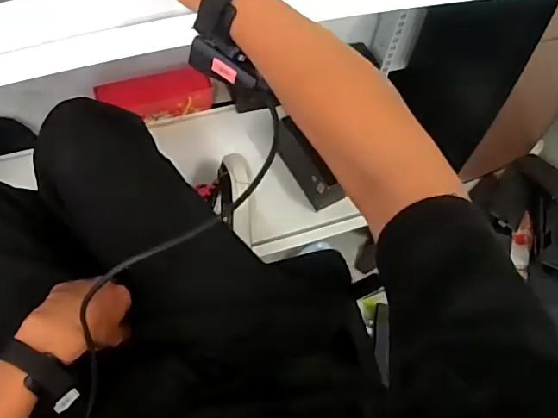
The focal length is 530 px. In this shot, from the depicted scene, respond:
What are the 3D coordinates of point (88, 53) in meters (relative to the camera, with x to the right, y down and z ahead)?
(-0.176, -0.147, 0.458)

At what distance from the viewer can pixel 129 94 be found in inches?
44.92

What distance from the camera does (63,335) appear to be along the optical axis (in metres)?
0.410

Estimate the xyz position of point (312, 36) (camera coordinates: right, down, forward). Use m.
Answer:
(0.026, -0.114, 0.345)

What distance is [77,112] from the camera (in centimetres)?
55.8

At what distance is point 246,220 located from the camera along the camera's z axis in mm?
996

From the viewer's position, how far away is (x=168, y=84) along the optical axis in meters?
1.166

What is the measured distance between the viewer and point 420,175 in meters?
0.289

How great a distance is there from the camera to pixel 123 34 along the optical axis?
47.2 centimetres

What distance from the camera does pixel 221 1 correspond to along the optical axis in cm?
36.8

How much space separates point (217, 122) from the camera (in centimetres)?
118.4
